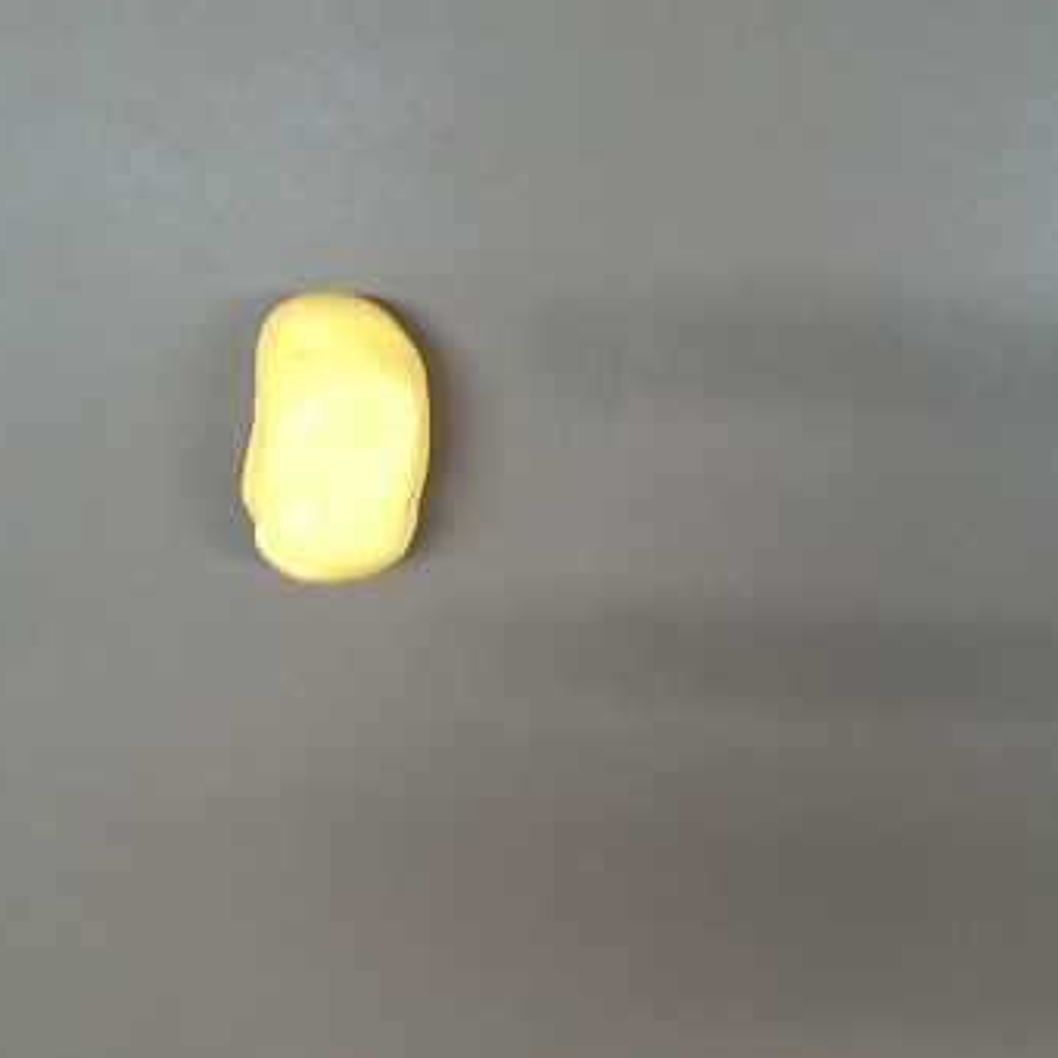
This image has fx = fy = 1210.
Q1. Is the potato narrow enough relative to a 13 centimeters gripper opening?
A1. Yes.

Q2. With the gripper camera fixed, should the potato be shifted right or left to centre it horizontally?
A2. Right.

